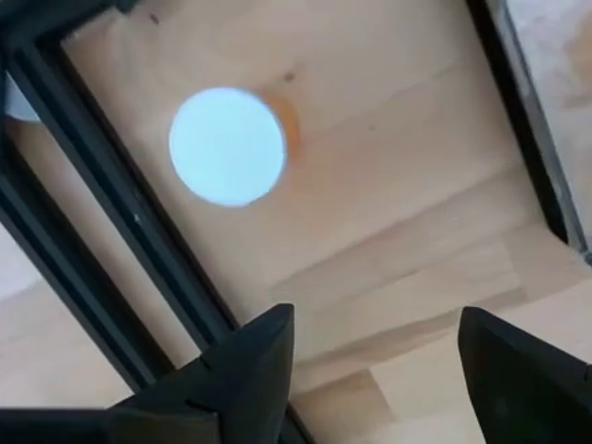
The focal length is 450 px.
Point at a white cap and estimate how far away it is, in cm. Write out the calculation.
Location: (229, 148)
Edges: (169, 147), (287, 147)
Apparent size = 287 - 169 = 118 px
Real size ≈ 4.6 cm
Distance from the camera = focal length × real size / apparent size = 450 × 4.6 / 118 = 17.5 cm
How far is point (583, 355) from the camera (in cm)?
27.5
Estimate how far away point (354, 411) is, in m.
0.30
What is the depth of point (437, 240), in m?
0.25
